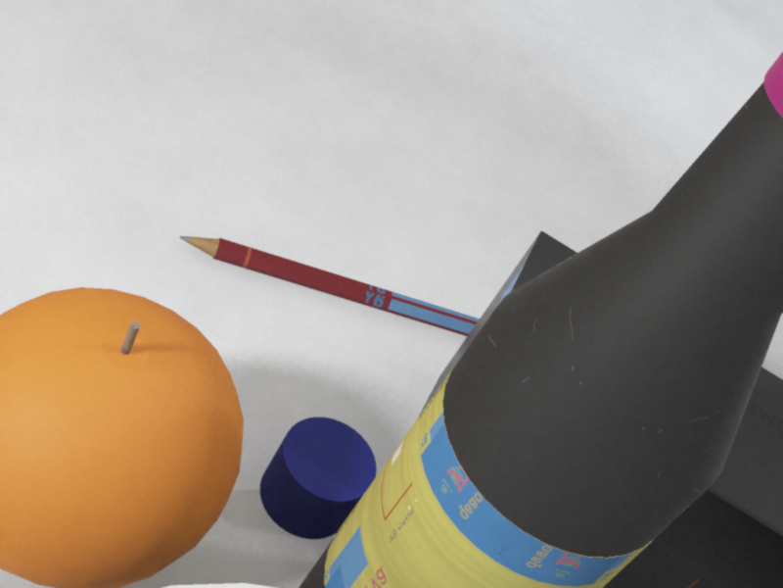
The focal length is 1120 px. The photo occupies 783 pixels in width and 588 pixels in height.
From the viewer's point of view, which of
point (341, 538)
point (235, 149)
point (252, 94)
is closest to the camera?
point (341, 538)

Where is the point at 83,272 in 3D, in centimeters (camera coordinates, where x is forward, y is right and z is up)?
(39.0, -10.8, 0.7)

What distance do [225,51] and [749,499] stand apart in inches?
12.29

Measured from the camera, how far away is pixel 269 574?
1.114ft

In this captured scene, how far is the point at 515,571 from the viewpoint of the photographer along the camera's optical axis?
9.65 inches

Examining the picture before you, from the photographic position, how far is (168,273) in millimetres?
406

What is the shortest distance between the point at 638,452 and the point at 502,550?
4.2 centimetres

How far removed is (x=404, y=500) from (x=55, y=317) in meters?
0.100

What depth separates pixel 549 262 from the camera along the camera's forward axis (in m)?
0.363

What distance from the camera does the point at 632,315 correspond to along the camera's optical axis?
0.213m

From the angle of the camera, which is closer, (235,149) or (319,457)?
(319,457)

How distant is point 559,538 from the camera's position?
0.235 m

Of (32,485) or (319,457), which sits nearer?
(32,485)

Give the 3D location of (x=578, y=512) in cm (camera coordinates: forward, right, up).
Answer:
(22.9, 3.8, -4.5)

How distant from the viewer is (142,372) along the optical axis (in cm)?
27.6

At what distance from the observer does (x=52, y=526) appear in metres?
0.265
